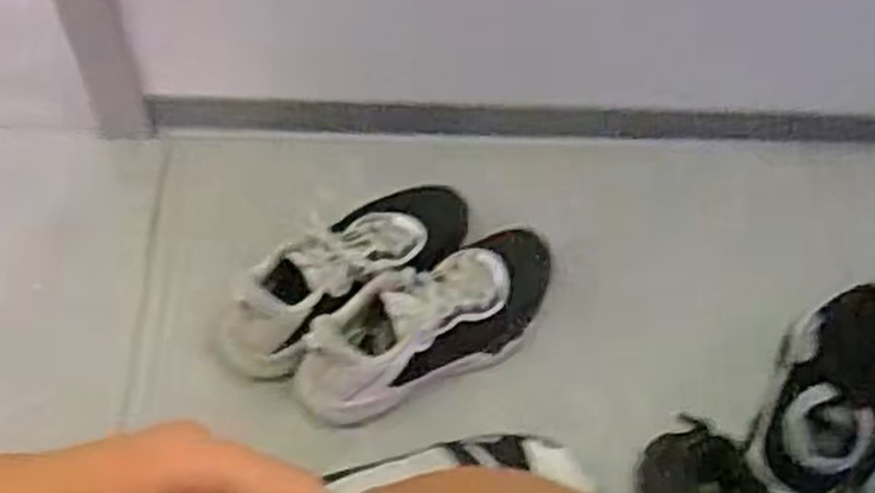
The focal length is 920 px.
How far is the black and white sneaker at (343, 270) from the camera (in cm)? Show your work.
Opposite edges: (225, 356), (449, 186)
Physical size parallel to the image plane: about 29.7 cm
Size in pixels = sqrt((449 - 225)^2 + (356 - 186)^2) = 281 px
Distance from the camera = focal length * physical size / size in pixels = 920 * 29.7 / 281 = 97.2 cm
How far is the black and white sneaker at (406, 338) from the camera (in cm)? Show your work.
Opposite edges: (294, 382), (551, 269)
Physical size parallel to the image plane: about 28.5 cm
Size in pixels = sqrt((551 - 294)^2 + (382 - 269)^2) = 281 px
Distance from the camera = focal length * physical size / size in pixels = 920 * 28.5 / 281 = 93.3 cm
